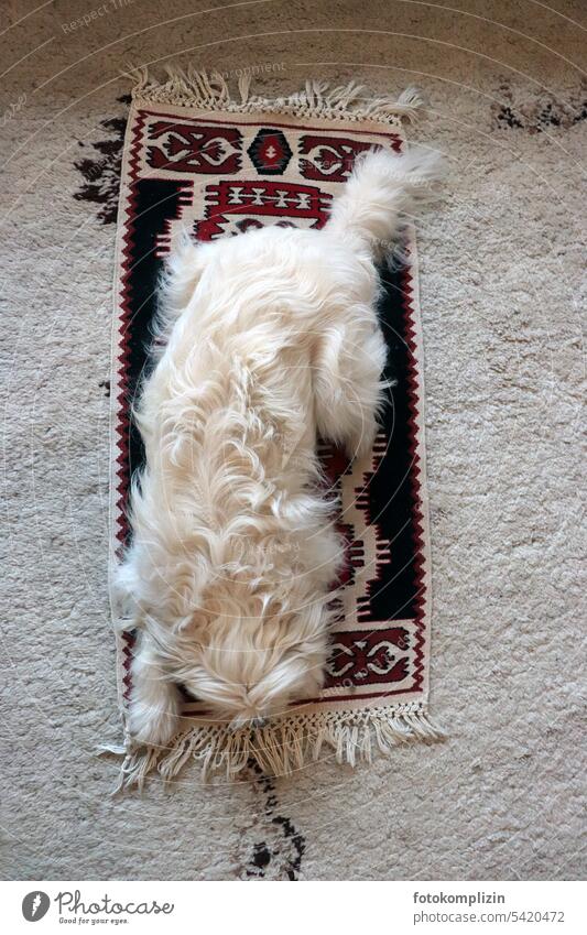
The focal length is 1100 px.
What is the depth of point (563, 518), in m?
1.537
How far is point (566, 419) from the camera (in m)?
1.567
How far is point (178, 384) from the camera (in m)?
1.349
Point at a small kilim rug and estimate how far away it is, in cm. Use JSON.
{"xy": [378, 491], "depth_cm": 151.5}
